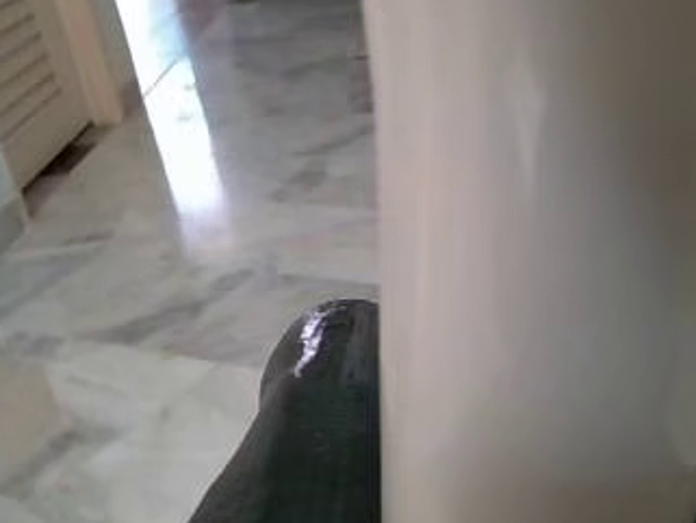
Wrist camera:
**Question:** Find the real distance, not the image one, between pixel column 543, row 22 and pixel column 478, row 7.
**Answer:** 4 mm

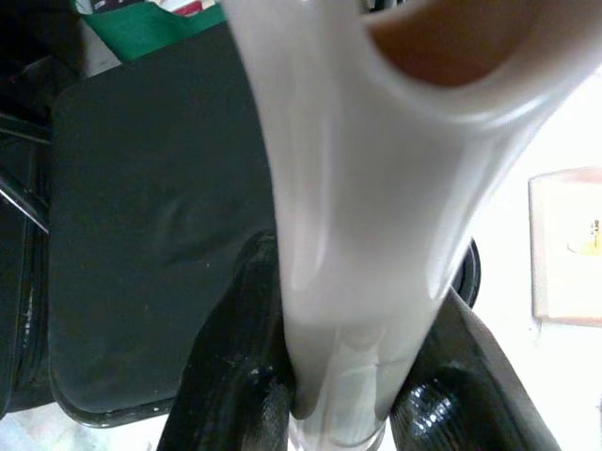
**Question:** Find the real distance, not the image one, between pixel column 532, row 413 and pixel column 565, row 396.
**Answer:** 709 mm

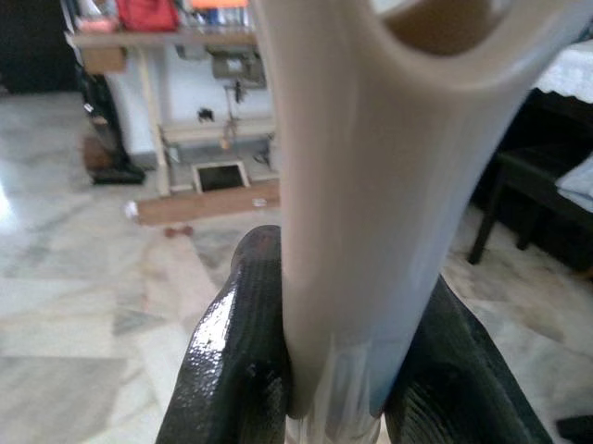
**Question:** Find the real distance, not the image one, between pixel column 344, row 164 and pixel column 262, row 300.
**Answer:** 26 mm

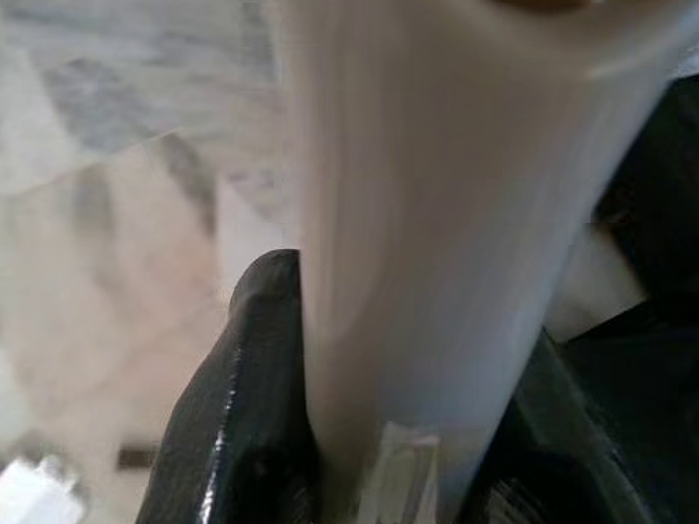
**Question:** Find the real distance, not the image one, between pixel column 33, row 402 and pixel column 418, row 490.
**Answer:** 776 mm

